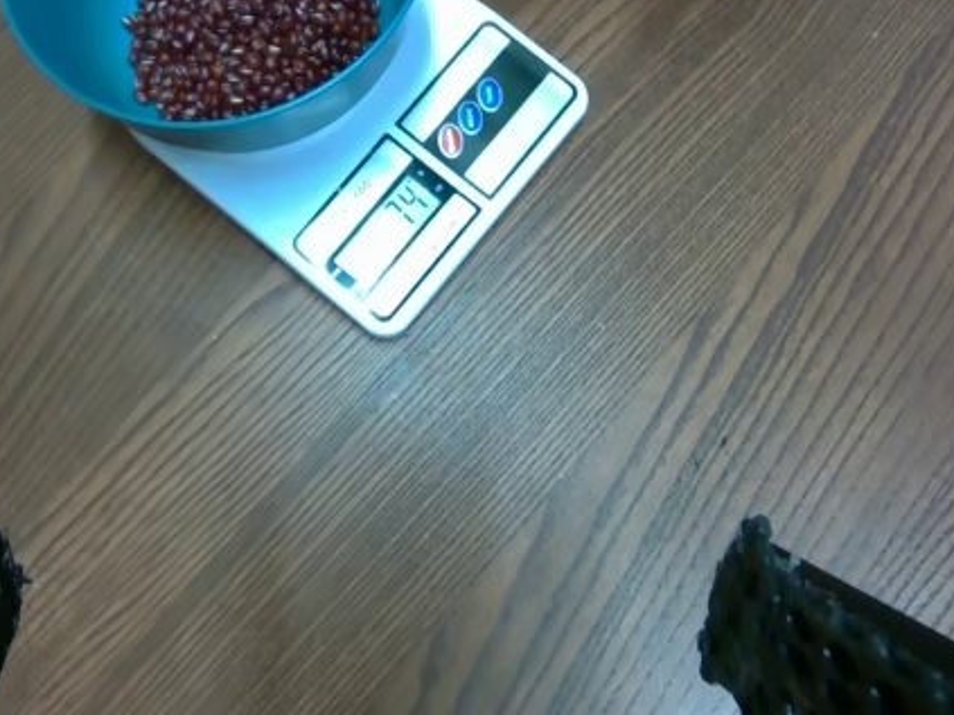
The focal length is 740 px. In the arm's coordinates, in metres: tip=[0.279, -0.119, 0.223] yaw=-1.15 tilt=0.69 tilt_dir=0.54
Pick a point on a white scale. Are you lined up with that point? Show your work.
White scale: at (368, 199)
Spot straight below the gripper: (419, 508)
Gap right in the image ≈ -0.022 m
Gap up in the image ≈ 0.134 m
Image right, in the arm's axes = (cos(yaw), sin(yaw)) = (cos(-1.15), sin(-1.15)) = (0.408, -0.913)
Image up, in the arm's axes = (-sin(yaw), cos(yaw)) = (0.913, 0.408)
Move = gap right × image right + gap up × image up = -0.022 × (0.408, -0.913) + 0.134 × (0.913, 0.408) = (0.113, 0.075) m
New position = tip + move = (0.279, -0.119) + (0.113, 0.075) = (0.392, -0.044) m
Distance to move = √(0.113² + 0.075²) = 0.136 m
Lined up (within 0.02 m)? 0.136 ≥ 0.02, so no
